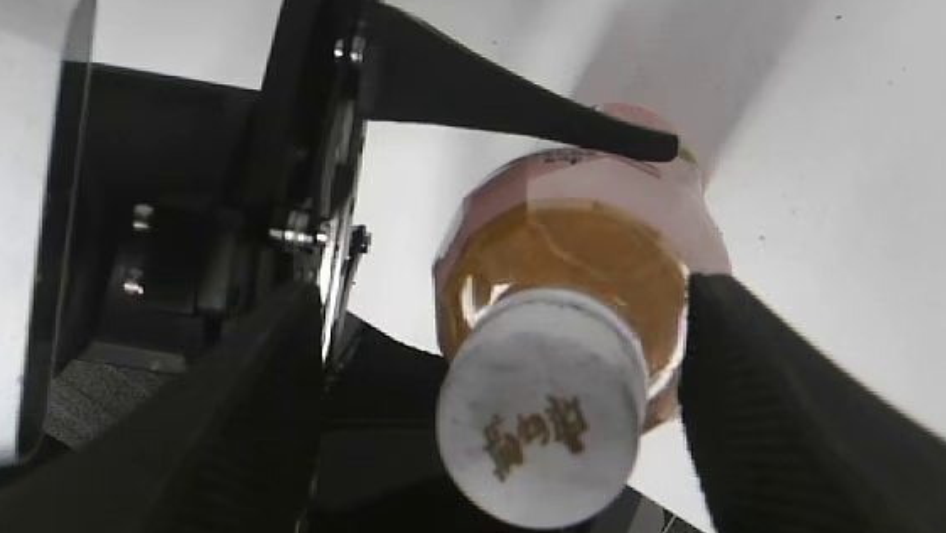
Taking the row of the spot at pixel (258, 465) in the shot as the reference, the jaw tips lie above it.
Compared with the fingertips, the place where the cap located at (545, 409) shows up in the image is lower.
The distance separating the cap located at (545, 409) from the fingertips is 0.011 meters.
